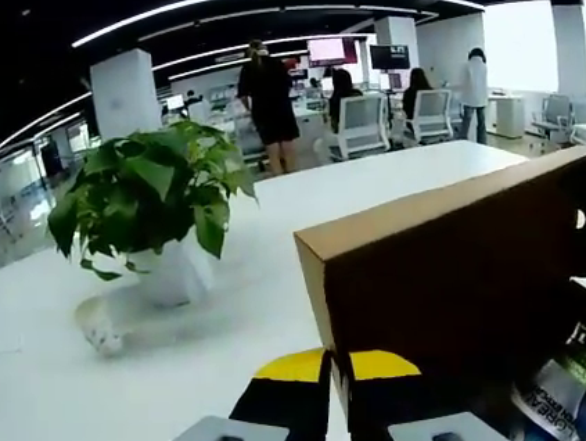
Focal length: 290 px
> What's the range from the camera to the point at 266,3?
It's 4.10 m away.
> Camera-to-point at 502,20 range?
Estimated at 3.47 m.
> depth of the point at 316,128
Around 3.07 m.
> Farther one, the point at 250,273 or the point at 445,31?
The point at 445,31.
